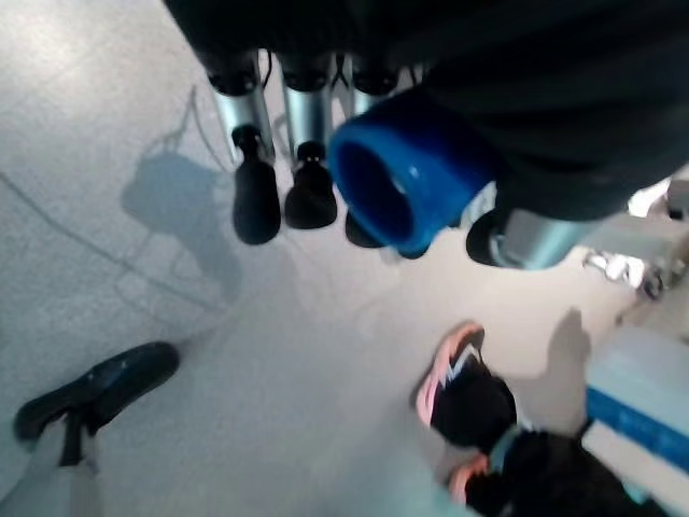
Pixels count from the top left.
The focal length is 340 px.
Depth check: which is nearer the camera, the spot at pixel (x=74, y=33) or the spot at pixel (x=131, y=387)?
the spot at pixel (x=74, y=33)
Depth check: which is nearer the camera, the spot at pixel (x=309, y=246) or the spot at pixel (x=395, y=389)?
the spot at pixel (x=309, y=246)
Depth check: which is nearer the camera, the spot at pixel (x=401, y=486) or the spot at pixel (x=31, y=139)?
the spot at pixel (x=31, y=139)
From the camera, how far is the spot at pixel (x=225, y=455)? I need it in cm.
62.4 centimetres
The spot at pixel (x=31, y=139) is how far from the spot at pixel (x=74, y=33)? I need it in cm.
13.0 centimetres
